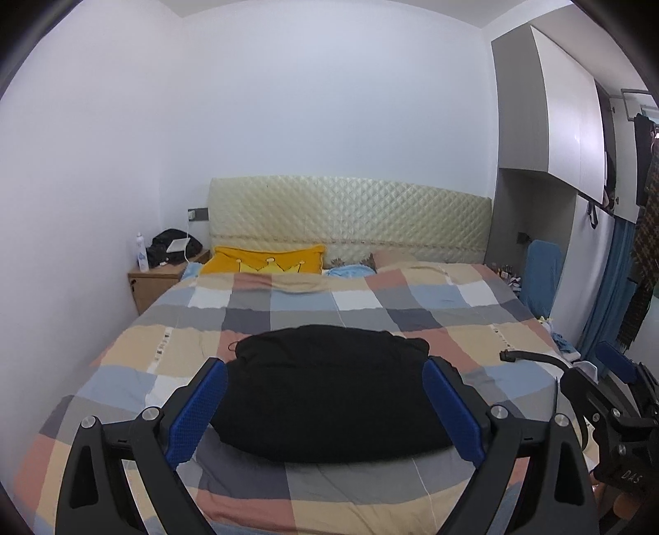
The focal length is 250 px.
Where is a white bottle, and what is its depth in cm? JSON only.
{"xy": [142, 253], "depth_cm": 116.0}
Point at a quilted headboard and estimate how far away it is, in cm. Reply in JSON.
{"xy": [350, 222], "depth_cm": 139.6}
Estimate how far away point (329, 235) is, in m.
1.42
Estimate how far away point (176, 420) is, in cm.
6.5
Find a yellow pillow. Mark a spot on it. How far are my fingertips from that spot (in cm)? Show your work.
Where the fingertips would meet: at (325, 353), depth ≈ 13.1 cm
Yellow pillow: at (263, 261), depth ≈ 125.5 cm
Ahead = object depth - fingertip depth = 125.5 - 13.1 = 112.4 cm
Right of the fingertips ≈ -31.4 cm
Down from the fingertips ≈ -16.5 cm
Straight-line distance = √(ahead² + right² + down²) = √(112.4² + (-31.4)² + (-16.5)²) = 117.9 cm
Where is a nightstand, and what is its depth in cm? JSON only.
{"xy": [158, 280], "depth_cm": 120.2}
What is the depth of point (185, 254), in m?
1.36
